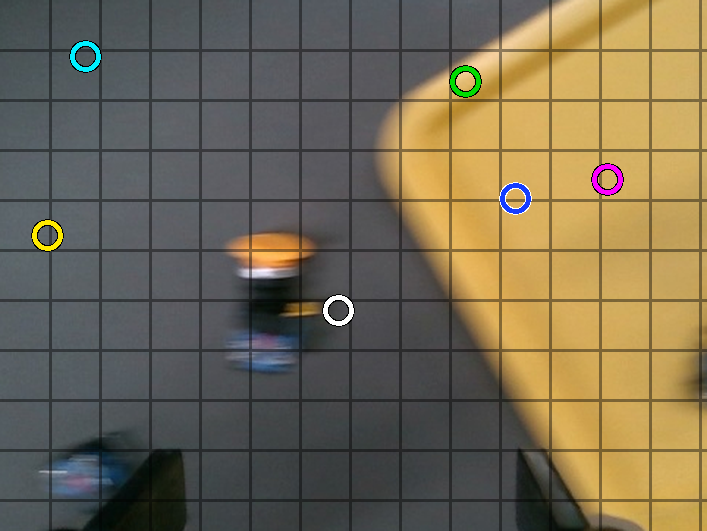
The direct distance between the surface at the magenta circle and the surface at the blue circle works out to 5 cm.
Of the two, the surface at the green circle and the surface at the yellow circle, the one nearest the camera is the surface at the green circle.
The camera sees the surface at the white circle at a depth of 35 cm.
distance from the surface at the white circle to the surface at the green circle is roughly 15 cm
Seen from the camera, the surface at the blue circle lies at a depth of 32 cm.
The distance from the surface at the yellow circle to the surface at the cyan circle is 11 cm.
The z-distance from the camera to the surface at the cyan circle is 33 cm.
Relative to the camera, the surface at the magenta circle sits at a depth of 31 cm.
